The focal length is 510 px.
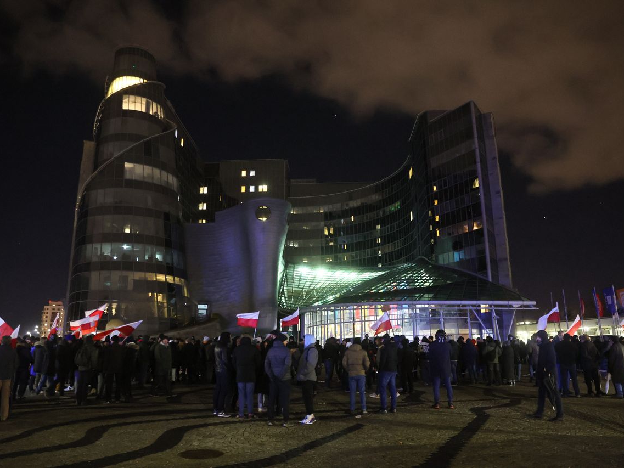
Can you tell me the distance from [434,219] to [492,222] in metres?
7.77

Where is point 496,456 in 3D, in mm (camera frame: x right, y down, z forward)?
(2772, 3337, 7715)

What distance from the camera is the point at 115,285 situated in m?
52.3

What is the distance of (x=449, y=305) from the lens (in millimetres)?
36180

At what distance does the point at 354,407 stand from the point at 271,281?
43.8 metres

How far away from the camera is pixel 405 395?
17.3 m

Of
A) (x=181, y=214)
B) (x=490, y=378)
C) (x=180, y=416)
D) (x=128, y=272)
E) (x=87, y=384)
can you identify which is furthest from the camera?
(x=181, y=214)

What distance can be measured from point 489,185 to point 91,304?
52.5 metres

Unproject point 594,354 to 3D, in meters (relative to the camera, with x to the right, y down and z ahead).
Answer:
(9.81, 4.18, 17.96)

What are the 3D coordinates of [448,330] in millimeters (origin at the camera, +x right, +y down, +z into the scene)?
(12072, 8501, 45350)

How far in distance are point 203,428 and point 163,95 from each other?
6943 cm

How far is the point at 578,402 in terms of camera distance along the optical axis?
566 inches

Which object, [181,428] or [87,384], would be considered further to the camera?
[87,384]

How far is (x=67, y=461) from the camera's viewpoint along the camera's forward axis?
7233mm

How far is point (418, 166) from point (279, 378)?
72447 millimetres

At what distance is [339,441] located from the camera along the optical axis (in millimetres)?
8901

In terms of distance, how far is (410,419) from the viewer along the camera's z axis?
1154 cm

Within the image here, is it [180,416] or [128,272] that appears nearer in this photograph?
[180,416]

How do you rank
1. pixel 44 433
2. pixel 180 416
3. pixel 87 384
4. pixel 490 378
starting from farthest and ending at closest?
pixel 490 378 → pixel 87 384 → pixel 180 416 → pixel 44 433

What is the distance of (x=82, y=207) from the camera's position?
56.8 m

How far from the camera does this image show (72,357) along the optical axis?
1683cm

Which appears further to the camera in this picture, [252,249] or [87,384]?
[252,249]

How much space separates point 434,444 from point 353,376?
153 inches
